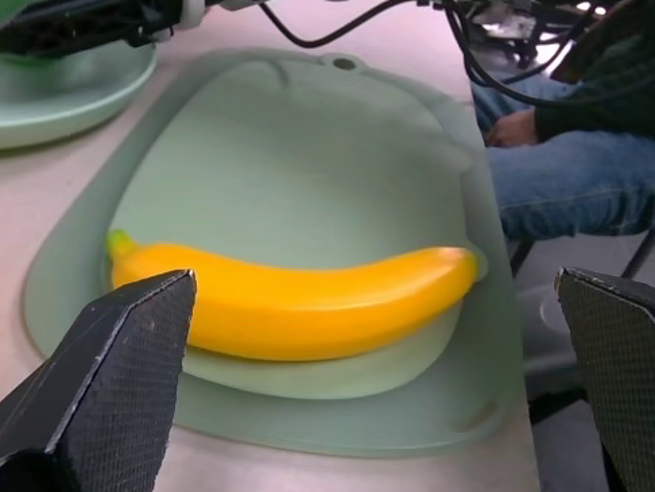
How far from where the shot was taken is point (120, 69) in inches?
12.64

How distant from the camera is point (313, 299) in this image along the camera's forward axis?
18.7 cm

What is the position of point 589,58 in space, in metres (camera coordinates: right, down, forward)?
(0.536, -0.383, 1.068)

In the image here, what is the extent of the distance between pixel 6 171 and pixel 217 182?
99 mm

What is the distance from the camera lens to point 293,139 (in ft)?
1.029

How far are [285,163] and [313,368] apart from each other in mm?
135

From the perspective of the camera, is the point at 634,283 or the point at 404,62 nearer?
the point at 634,283

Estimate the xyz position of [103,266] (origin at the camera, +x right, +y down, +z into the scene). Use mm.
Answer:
(-91, 8, 215)

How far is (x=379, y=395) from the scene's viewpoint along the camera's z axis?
19.4 cm

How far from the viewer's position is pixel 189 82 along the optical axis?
0.341m

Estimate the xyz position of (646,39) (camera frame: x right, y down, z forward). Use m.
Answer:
(0.541, -0.351, 0.884)

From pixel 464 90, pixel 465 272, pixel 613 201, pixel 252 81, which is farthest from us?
pixel 613 201

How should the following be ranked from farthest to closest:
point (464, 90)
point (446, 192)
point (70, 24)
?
point (464, 90) > point (446, 192) > point (70, 24)

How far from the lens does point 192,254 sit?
196 mm

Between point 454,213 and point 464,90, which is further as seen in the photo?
point 464,90

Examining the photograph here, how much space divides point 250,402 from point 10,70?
252mm

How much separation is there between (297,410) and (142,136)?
0.180 meters

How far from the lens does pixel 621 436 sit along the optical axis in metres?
0.081

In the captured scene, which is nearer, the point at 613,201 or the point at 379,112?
the point at 379,112

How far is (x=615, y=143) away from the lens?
2.812 feet

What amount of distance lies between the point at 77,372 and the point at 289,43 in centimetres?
39.9

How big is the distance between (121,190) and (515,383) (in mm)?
196

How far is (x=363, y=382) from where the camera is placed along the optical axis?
196 millimetres
